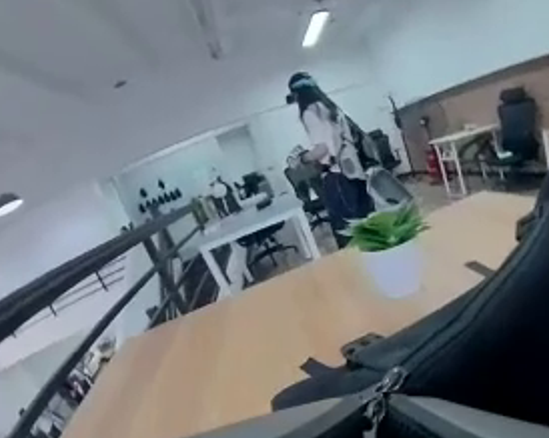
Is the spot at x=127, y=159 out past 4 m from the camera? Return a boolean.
True

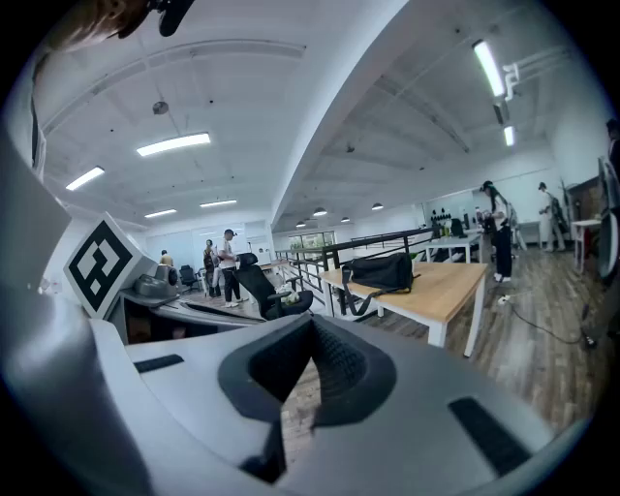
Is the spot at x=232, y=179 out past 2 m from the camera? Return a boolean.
True

